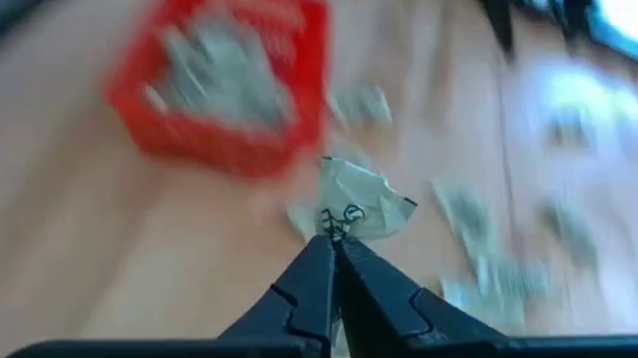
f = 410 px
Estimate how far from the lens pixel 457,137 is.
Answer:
roughly 13.8 in
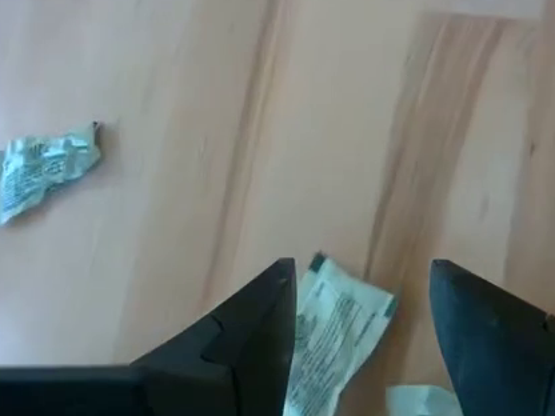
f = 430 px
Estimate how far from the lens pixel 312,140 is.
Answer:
roughly 6.1 in
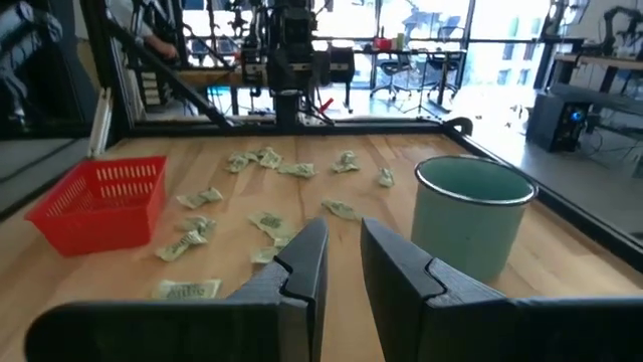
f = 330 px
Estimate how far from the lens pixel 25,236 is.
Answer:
roughly 14.9 in
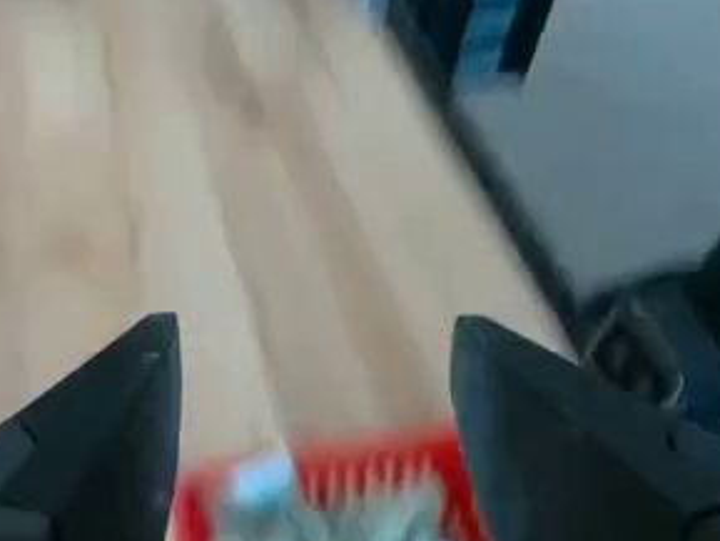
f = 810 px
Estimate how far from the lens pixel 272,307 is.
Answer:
roughly 14.8 in
